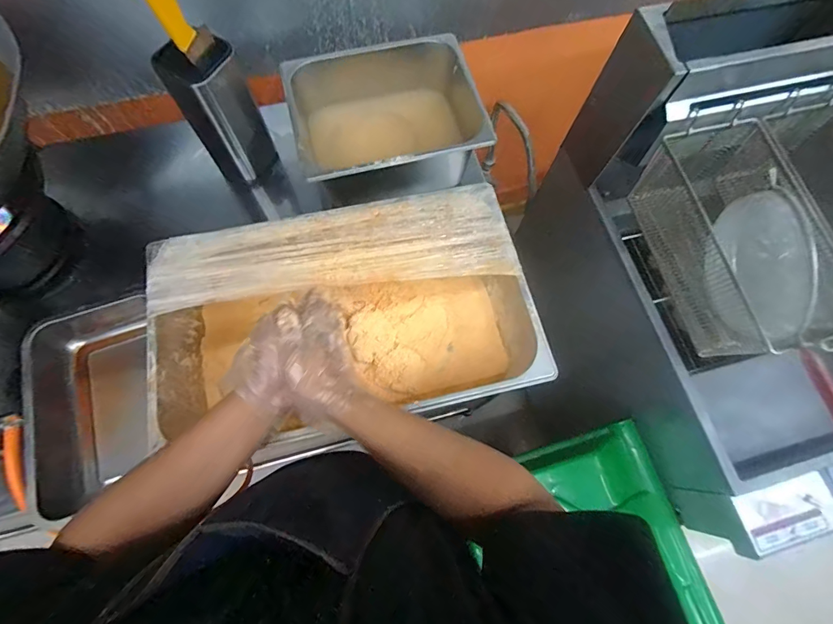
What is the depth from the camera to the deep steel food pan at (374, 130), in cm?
75.1
